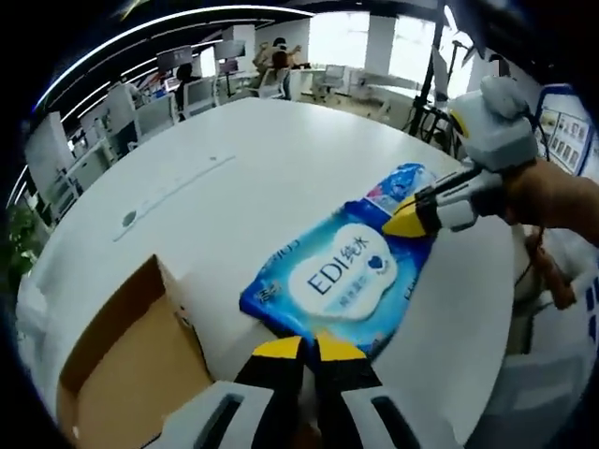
What distance separates the pack at [401, 182] from the camera, in centimetres? Reply in plain English.
It's 22.3 centimetres away.
Is the spot at pixel [343, 208] or is the white table at [234, 168] the farther one from the camera? Reply in plain English.
The more distant is the white table at [234, 168].
Let me know the depth of the spot at pixel [471, 213]. In centimetres, please. Reply in plain English.
Approximately 11.6 centimetres.
which one is more distant the spot at pixel [380, 256] or the spot at pixel [173, 160]
Reply in plain English.
The spot at pixel [173, 160] lies farther out.
Which sits closer to the camera, the spot at pixel [406, 298] or the spot at pixel [372, 174], in this frame? Reply in plain English.
The closer one is the spot at pixel [406, 298].
